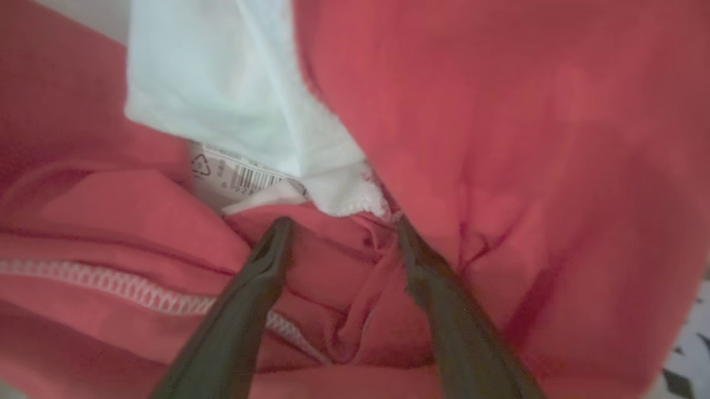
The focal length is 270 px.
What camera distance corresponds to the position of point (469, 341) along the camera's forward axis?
0.062m

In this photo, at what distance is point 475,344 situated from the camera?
61mm

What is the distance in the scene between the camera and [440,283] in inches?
2.95
